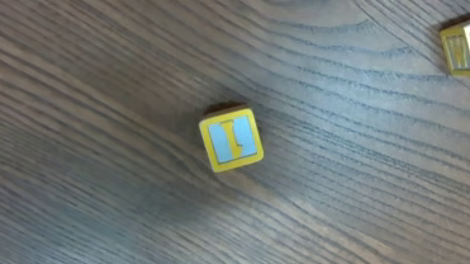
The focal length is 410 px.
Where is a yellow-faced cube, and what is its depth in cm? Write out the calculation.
Position in the image: (228, 128)
Edges: (223, 111), (239, 167)
Span in the image = sqrt((239 - 223)**2 + (167 - 111)**2) = 58 px
Actual span ~ 3.2 cm
Distance from the camera = focal length * actual span / span in the image = 410 * 3.2 / 58 = 22.6 cm
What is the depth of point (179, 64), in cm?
24.3
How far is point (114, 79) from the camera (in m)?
0.239
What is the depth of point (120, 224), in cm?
25.5
